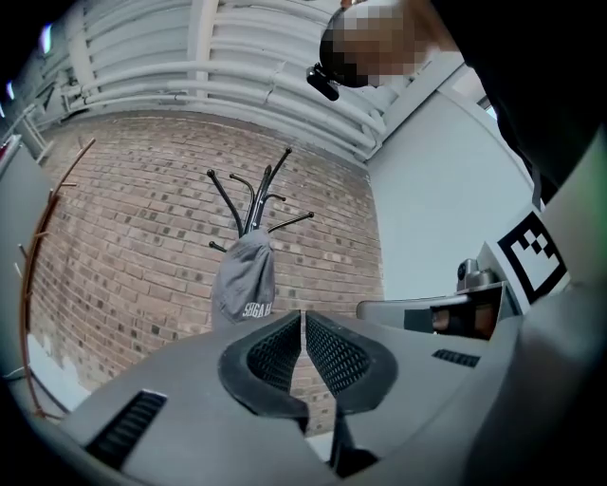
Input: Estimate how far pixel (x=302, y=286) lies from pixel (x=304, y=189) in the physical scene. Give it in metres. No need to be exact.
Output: 0.65 metres
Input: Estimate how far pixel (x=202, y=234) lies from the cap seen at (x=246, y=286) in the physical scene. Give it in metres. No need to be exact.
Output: 0.57 metres
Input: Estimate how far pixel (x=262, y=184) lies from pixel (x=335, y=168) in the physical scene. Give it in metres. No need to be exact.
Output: 0.94 metres
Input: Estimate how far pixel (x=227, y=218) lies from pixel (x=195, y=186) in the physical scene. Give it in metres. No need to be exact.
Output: 0.29 metres
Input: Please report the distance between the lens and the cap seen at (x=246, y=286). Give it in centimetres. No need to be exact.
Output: 23 centimetres
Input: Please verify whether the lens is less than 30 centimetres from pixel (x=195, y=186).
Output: nope
